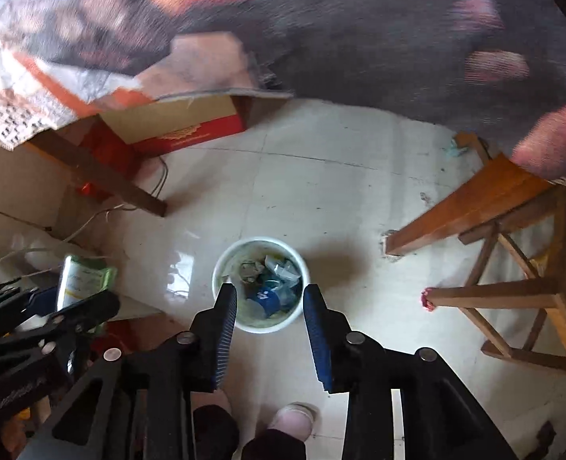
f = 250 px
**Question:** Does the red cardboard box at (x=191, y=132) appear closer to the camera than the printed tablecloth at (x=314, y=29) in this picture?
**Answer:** Nope

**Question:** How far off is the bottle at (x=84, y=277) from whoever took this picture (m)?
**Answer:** Looks like 0.110m.

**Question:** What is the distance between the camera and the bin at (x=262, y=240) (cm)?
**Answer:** Looks like 45.5cm.

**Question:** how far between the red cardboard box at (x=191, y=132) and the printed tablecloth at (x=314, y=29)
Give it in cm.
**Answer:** Approximately 69.9cm.

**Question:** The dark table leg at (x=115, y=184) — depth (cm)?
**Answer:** 47.0cm.

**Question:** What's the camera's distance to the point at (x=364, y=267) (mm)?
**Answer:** That's 591mm.

